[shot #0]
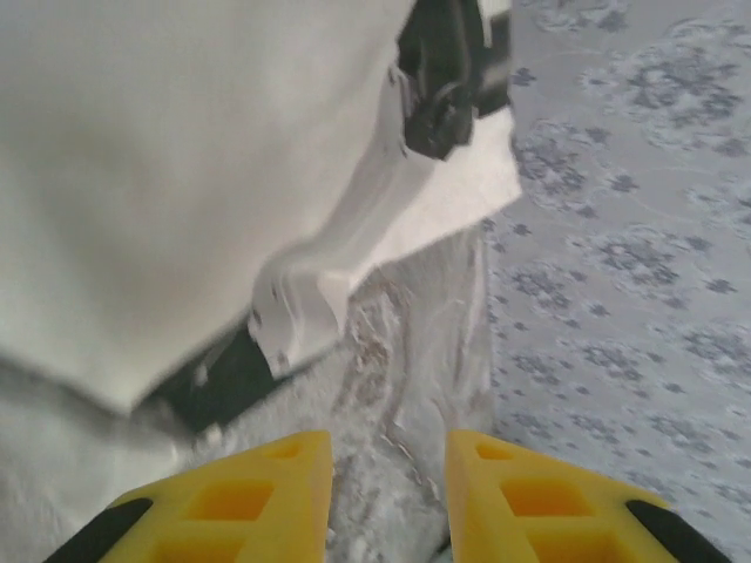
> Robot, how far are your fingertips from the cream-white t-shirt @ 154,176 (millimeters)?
77 millimeters
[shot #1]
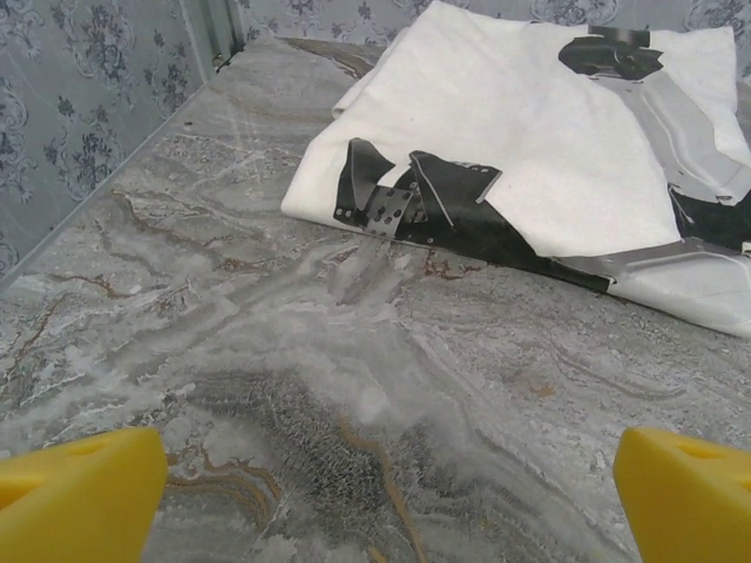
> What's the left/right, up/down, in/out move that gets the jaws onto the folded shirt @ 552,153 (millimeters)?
79 millimeters to the right, 33 millimeters up, 157 millimeters forward
